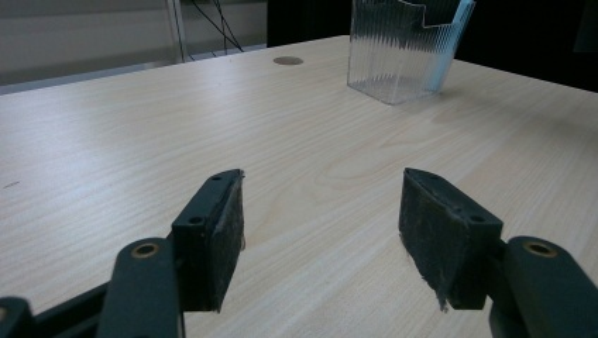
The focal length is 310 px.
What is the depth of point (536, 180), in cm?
24.5
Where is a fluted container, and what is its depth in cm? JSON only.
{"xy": [405, 33], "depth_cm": 30.1}
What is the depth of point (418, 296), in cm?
15.3
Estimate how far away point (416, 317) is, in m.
0.14
